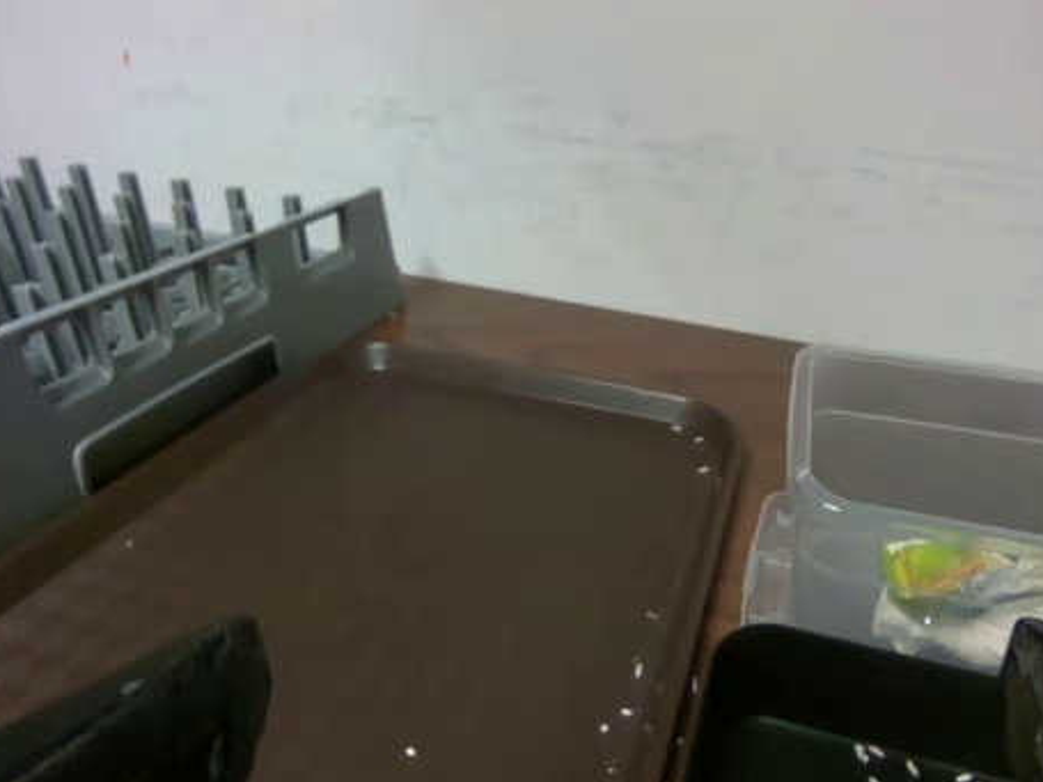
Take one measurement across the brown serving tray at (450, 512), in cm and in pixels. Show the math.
Actual span ≈ 30.8 cm
Edge pixels: (40, 537), (696, 646)
Apparent span = √((696 - 40)² + (646 - 537)²) = 665 px
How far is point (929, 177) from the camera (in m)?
0.518
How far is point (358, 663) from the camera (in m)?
0.303
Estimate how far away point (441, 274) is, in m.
0.672
